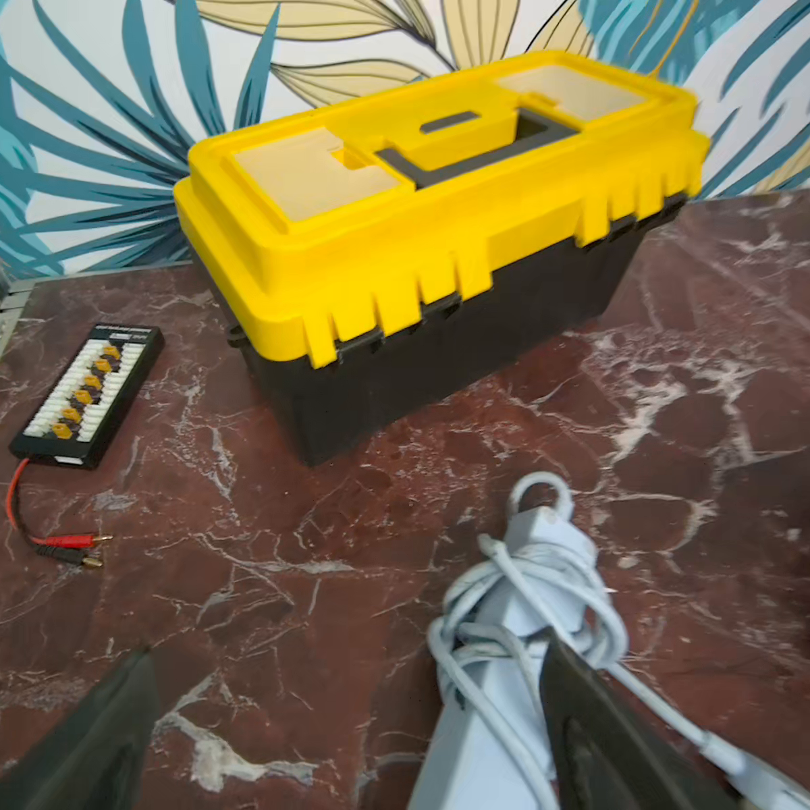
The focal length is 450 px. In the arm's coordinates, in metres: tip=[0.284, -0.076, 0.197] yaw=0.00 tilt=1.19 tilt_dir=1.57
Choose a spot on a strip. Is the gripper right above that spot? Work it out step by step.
Strip: at (484, 730)
Going straight down, the gripper lands at: (350, 764)
Offset right in the picture: about 0.062 m
Offset up in the picture: about 0.007 m
Picture right, in the arm's axes = (cos(yaw), sin(yaw)) = (cos(0.00), sin(0.00)) = (1.000, 0.000)
Picture up, in the arm's axes = (-sin(yaw), cos(yaw)) = (0.000, 1.000)
Move = offset right * picture right + offset up * picture up = 0.062 * (1.000, 0.000) + 0.007 * (0.000, 1.000) = (0.062, 0.007) m
New position = tip + move = (0.284, -0.076) + (0.062, 0.007) = (0.346, -0.069) m
Distance to move = sqrt(0.062^2 + 0.007^2) = 0.062 m
Lined up (within 0.02 m)? 0.062 >= 0.02, so no
